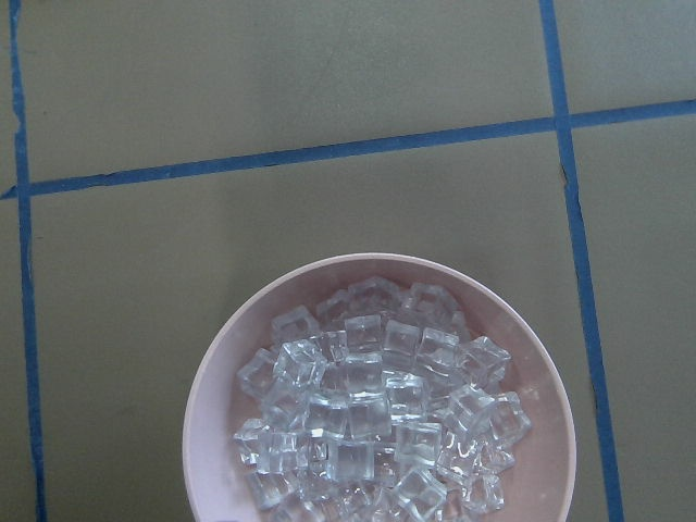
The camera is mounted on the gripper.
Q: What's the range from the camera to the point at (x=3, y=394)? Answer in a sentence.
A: From where the picture was taken, the point at (x=3, y=394) is about 37.6 cm away.
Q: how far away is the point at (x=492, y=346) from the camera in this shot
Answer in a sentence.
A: Relative to the camera, the point at (x=492, y=346) sits at a depth of 30.4 cm.
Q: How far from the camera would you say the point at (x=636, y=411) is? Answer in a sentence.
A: Along the camera's viewing axis, the point at (x=636, y=411) is 34.4 cm out.
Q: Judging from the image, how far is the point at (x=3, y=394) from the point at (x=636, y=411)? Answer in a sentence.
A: Between the point at (x=3, y=394) and the point at (x=636, y=411), the distance is 45.7 cm.
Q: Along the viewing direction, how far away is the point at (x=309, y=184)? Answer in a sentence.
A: Along the camera's viewing axis, the point at (x=309, y=184) is 37.0 cm out.
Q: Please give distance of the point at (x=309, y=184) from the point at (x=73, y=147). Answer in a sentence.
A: The Euclidean distance from the point at (x=309, y=184) to the point at (x=73, y=147) measures 18.5 cm.
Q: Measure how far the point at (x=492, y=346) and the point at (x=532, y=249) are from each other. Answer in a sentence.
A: The estimated distance from the point at (x=532, y=249) to the point at (x=492, y=346) is 9.0 cm.
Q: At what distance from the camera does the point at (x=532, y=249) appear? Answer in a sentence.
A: Looking through the camera, the point at (x=532, y=249) is about 35.6 cm away.
